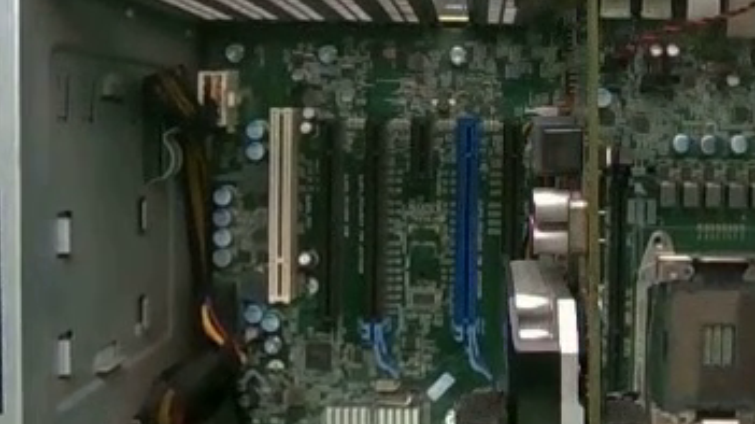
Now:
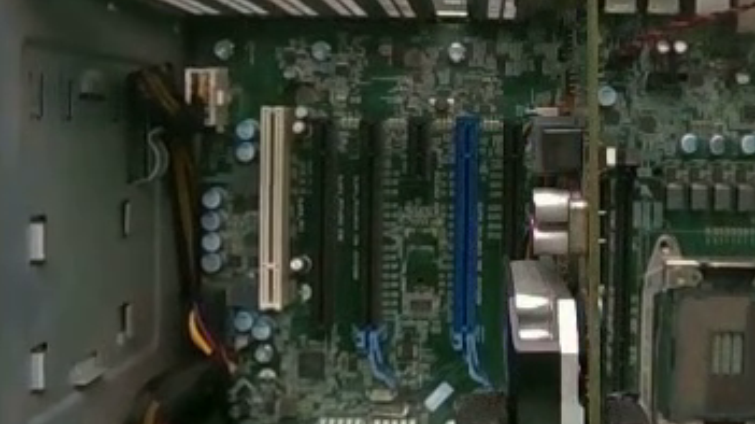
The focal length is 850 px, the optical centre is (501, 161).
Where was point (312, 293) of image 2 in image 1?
[319, 287]
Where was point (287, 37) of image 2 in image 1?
[295, 41]
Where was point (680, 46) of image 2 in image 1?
[673, 49]
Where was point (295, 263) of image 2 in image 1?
[303, 258]
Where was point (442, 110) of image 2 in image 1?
[443, 111]
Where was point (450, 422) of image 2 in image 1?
[451, 413]
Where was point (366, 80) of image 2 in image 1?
[371, 82]
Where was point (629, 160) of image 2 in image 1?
[623, 159]
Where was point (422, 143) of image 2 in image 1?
[425, 142]
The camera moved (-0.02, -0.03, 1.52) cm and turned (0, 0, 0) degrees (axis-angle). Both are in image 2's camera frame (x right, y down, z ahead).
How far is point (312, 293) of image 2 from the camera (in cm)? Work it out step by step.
In image 1: (319, 287)
Lens distortion: small
With the camera's turn undone = (319, 287) rotated by (0, 0, 0) degrees = (319, 287)
Disparity in x = 319 − 312 = 7 px, too small to triangulate
Estimated depth ≈ 36.4 cm
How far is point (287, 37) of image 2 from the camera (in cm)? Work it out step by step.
In image 1: (295, 41)
Lens distortion: small
With the camera's turn undone = (295, 41) rotated by (0, 0, 0) degrees = (295, 41)
Disparity in x = 295 − 287 = 8 px, too small to triangulate
Estimated depth ≈ 36.4 cm
